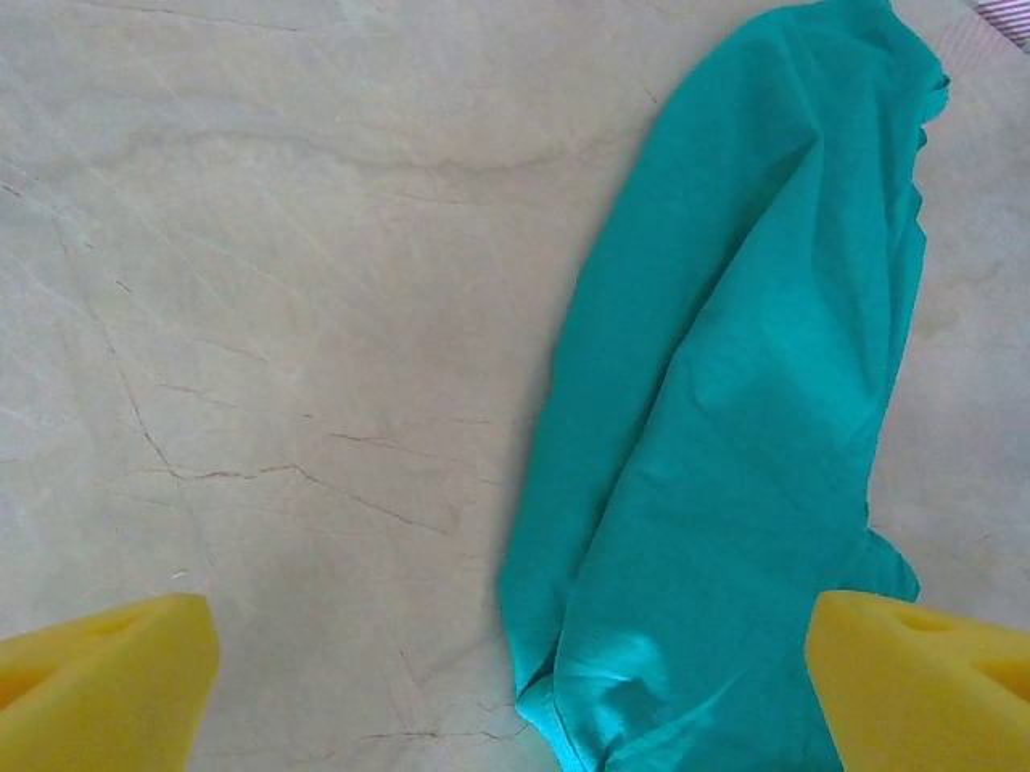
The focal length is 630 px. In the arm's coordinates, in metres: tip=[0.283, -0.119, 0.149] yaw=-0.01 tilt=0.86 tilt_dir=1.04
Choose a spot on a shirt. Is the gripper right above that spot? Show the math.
Shirt: at (741, 386)
Spot straight below the gripper: (306, 589)
Gap right in the image ≈ 0.170 m
Gap up in the image ≈ 0.081 m
Image right, in the arm's axes = (cos(yaw), sin(yaw)) = (cos(-0.01), sin(-0.01)) = (1.000, -0.010)
Image up, in the arm's axes = (-sin(yaw), cos(yaw)) = (0.010, 1.000)
Move = gap right × image right + gap up × image up = 0.170 × (1.000, -0.010) + 0.081 × (0.010, 1.000) = (0.171, 0.079) m
Goal = tip + move = (0.283, -0.119) + (0.171, 0.079) = (0.454, -0.040) m
Distance to move = √(0.171² + 0.079²) = 0.188 m
Lined up (within 0.02 m)? 0.188 ≥ 0.02, so no
